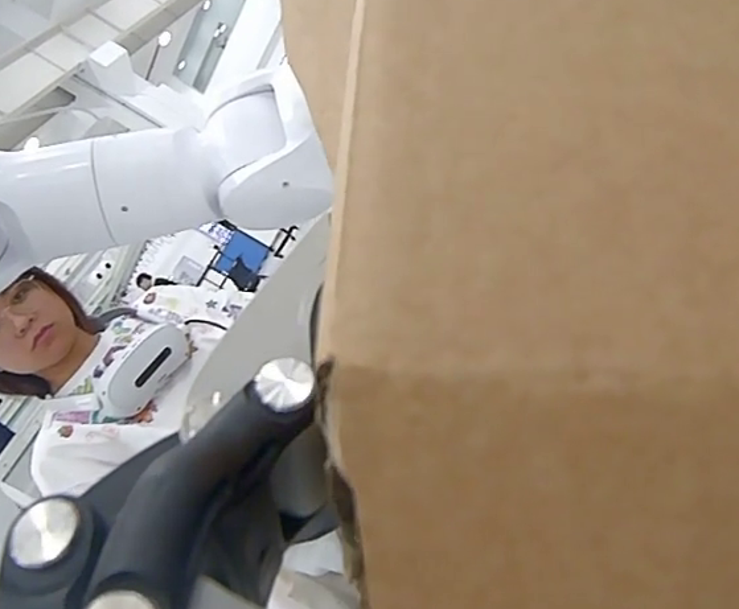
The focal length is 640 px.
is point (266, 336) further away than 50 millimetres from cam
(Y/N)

Y

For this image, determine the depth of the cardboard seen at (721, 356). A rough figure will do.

56 millimetres or so.

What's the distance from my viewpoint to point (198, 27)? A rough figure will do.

Looks like 5881 millimetres.

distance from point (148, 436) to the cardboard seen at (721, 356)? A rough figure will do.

~947 millimetres

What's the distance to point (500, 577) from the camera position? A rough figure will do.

Depth: 55 millimetres.

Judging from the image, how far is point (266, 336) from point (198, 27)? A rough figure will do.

Just about 6606 millimetres.

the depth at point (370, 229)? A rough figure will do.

Depth: 63 millimetres.

